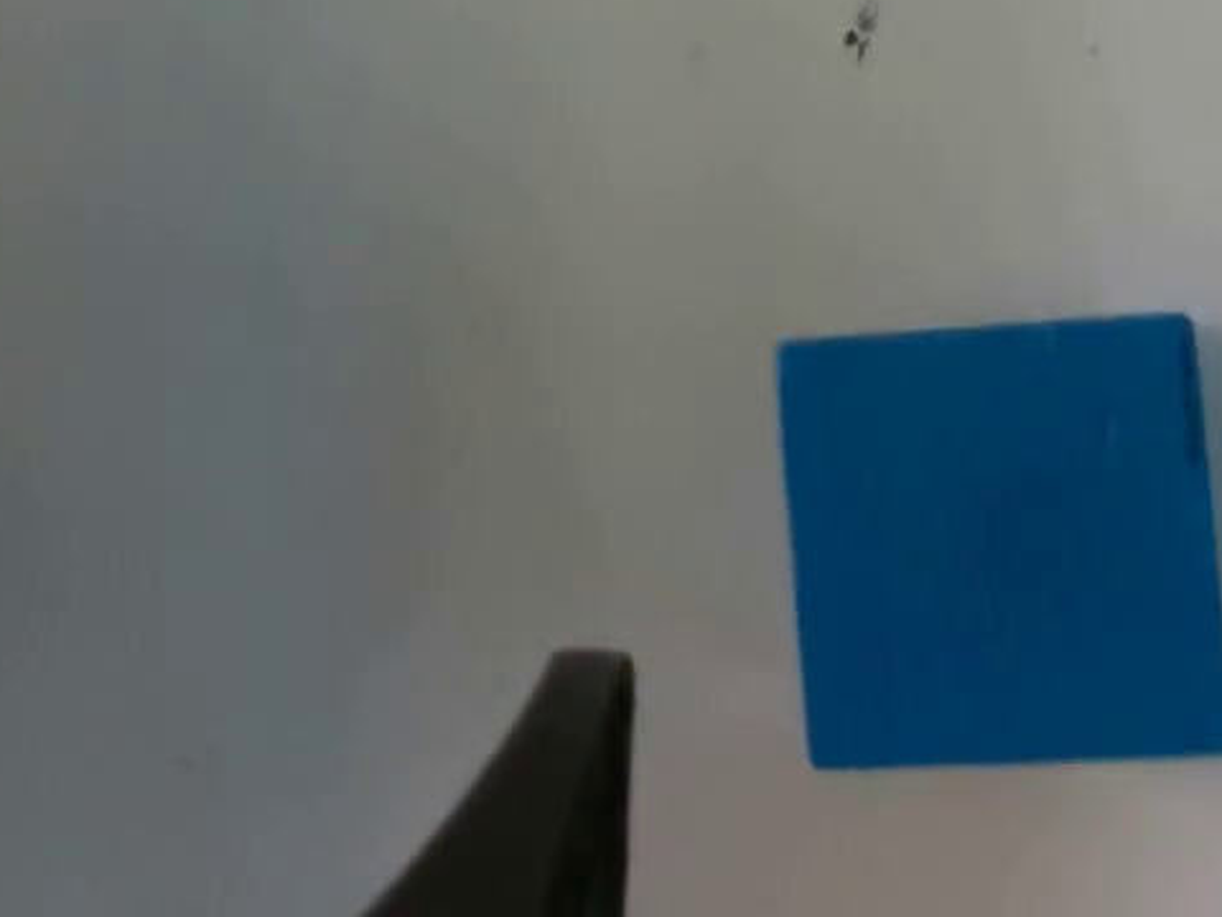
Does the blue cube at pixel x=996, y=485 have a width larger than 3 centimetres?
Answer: yes
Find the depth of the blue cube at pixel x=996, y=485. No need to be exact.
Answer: 18 centimetres
